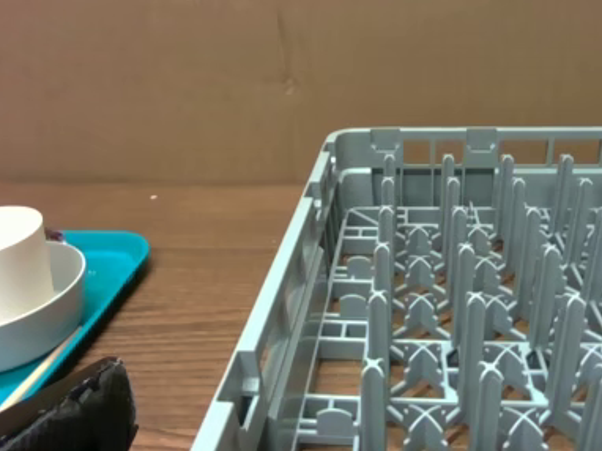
* **tool tip to the dish rack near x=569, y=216:** 17 inches
